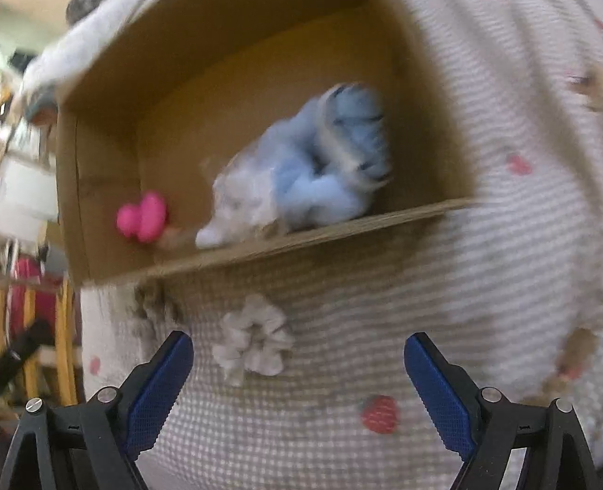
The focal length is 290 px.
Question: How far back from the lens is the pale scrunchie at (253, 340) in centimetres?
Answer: 16.4 centimetres

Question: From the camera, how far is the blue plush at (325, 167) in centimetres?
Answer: 16.9 centimetres

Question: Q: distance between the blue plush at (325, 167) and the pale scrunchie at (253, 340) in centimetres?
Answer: 11.2 centimetres

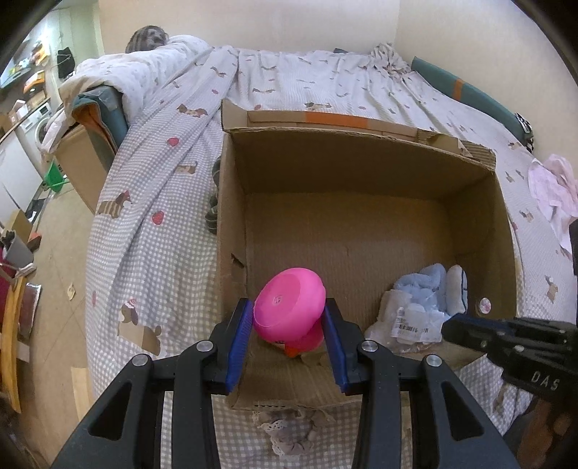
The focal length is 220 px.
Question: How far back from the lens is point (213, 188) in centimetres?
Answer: 32.7 centimetres

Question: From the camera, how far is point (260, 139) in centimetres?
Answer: 14.8 centimetres

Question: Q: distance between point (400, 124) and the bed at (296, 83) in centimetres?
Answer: 49.8 centimetres

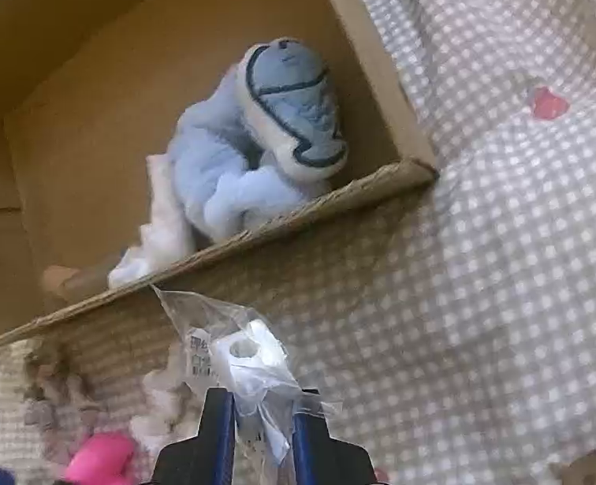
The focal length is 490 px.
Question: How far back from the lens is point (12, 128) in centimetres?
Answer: 32.9 centimetres

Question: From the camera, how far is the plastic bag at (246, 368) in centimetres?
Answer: 12.6 centimetres

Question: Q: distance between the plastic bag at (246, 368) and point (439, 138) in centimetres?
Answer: 14.0 centimetres

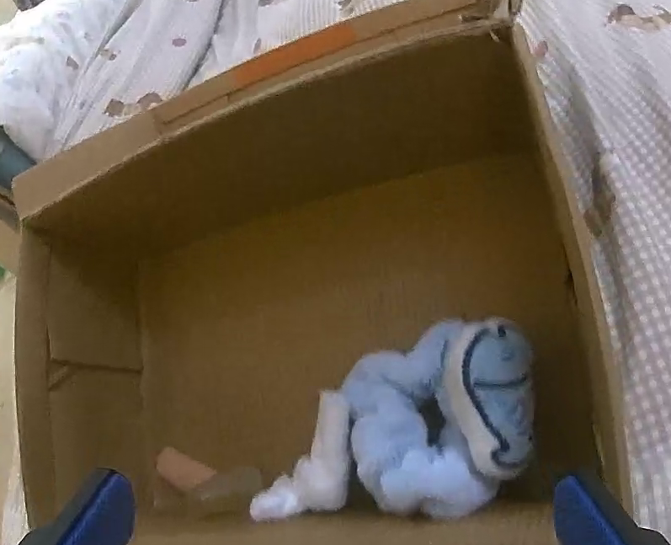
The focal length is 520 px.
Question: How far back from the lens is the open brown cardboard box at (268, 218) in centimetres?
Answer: 31.9 centimetres

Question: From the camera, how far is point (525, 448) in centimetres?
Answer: 19.3 centimetres

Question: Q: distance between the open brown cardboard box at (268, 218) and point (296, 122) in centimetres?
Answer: 10.1 centimetres

